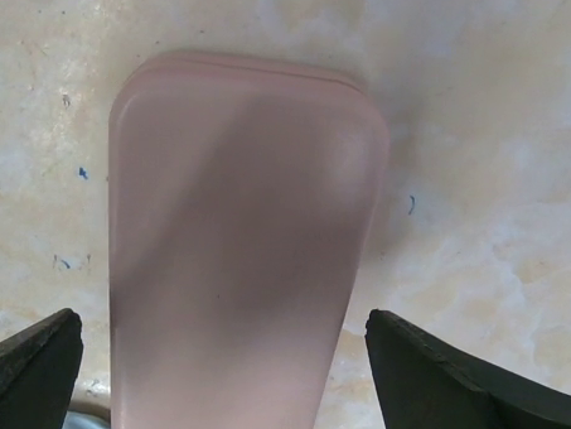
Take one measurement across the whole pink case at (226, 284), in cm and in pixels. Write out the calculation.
Real size: about 6.7 cm
Edge pixels: (111, 275), (349, 295)
Size in pixels = sqrt((349 - 111)^2 + (295 - 275)^2) = 239 px
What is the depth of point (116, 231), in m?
0.13
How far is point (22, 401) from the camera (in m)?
0.11
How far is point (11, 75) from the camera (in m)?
0.14
